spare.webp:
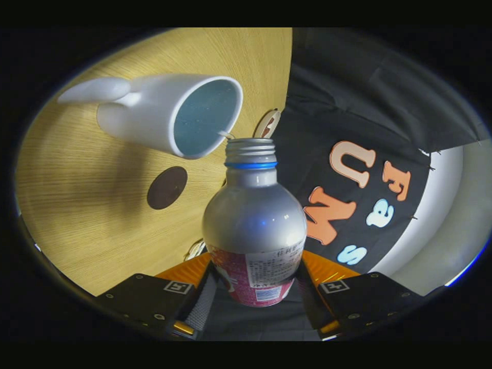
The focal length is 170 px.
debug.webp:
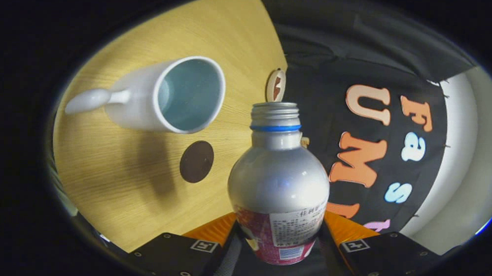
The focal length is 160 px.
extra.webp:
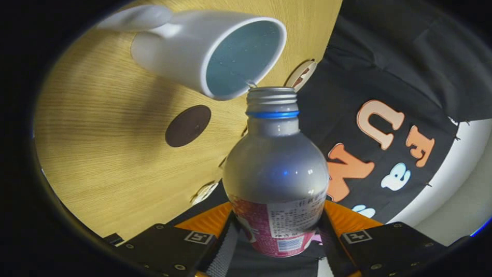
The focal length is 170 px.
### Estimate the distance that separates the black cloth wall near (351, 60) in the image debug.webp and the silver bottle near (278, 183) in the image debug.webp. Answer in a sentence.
The black cloth wall near (351, 60) in the image debug.webp and the silver bottle near (278, 183) in the image debug.webp are 1085 millimeters apart.

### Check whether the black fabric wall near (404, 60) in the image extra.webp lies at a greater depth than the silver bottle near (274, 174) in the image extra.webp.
Yes

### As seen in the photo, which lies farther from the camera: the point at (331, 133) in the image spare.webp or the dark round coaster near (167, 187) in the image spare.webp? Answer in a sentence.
Given the point at (331, 133) in the image spare.webp and the dark round coaster near (167, 187) in the image spare.webp, the farther one from the lens is the point at (331, 133) in the image spare.webp.

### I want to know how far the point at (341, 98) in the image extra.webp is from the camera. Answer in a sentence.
The scene depth at the point at (341, 98) in the image extra.webp is 778 millimeters.

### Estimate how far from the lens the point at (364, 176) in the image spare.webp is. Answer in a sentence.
The scene depth at the point at (364, 176) in the image spare.webp is 780 millimeters.

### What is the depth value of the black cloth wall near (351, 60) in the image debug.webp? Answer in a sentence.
Measured from the camera, the black cloth wall near (351, 60) in the image debug.webp is 723 millimeters away.

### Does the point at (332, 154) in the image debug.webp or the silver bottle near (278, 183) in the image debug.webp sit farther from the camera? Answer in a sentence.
Between the point at (332, 154) in the image debug.webp and the silver bottle near (278, 183) in the image debug.webp, the one lying at greater depth is the point at (332, 154) in the image debug.webp.

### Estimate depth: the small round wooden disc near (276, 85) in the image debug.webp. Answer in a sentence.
The small round wooden disc near (276, 85) in the image debug.webp lies at roughly 685 millimeters from the camera.

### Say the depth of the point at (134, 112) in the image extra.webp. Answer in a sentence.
From the look of it, the point at (134, 112) in the image extra.webp is 184 millimeters from the camera.

